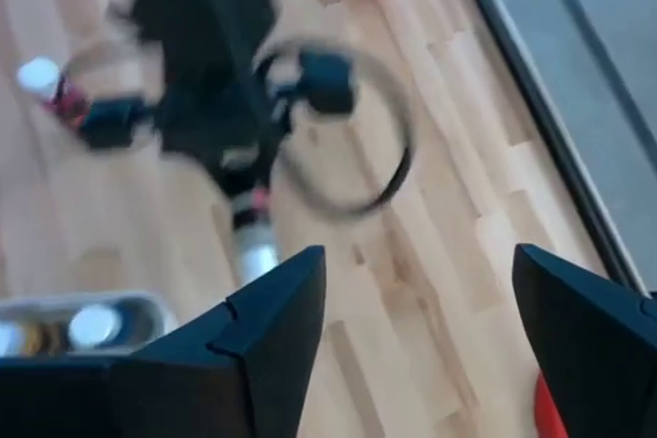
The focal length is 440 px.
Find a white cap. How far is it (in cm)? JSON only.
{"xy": [36, 74], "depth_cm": 34.9}
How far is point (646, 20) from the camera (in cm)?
192.4
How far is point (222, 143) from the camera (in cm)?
25.7
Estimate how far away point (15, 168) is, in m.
0.41
